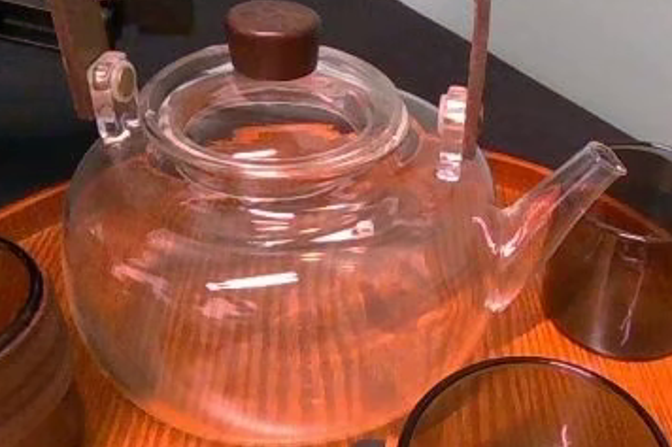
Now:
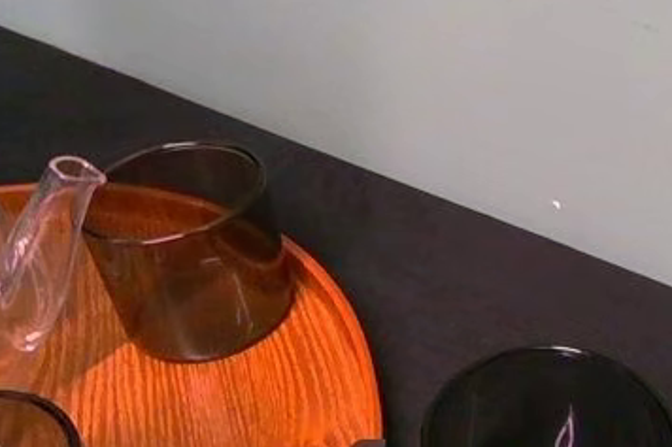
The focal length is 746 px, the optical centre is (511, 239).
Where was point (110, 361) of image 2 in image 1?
[533, 335]
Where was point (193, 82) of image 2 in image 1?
[547, 68]
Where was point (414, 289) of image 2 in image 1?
out of view
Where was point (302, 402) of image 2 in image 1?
out of view
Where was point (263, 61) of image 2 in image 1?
[643, 65]
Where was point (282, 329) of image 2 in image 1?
out of view
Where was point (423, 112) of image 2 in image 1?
out of view
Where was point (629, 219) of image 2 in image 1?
out of view
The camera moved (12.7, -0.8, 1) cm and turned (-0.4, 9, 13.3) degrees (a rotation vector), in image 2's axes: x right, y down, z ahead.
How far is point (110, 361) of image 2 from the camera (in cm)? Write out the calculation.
In image 1: (533, 335)
Lens distortion: small
With the camera's turn undone = (533, 335) rotated by (0.4, -9, -13.3) degrees = (437, 336)
Disparity in x = 437 - 110 = 327 px
Pixels from centre = 437 - 511 = -74 px
Depth = (focal length * move right - pixels from centre * move ahead) / disparity = (746 * 12.7 - (-74) * 1) / 327 = (9474.2 - (-74)) / 327 = 9548.2 / 327 = 29.2 cm
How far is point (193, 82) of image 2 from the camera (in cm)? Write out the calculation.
In image 1: (547, 68)
Lens distortion: small
With the camera's turn undone = (547, 68) rotated by (0.4, -9, -13.3) degrees = (389, 71)
Disparity in x = 389 - 193 = 196 px
Pixels from centre = 389 - 511 = -122 px
Depth = (focal length * move right - pixels from centre * move ahead) / disparity = (746 * 12.7 - (-122) * 1) / 196 = (9474.2 - (-122)) / 196 = 9596.2 / 196 = 49.0 cm
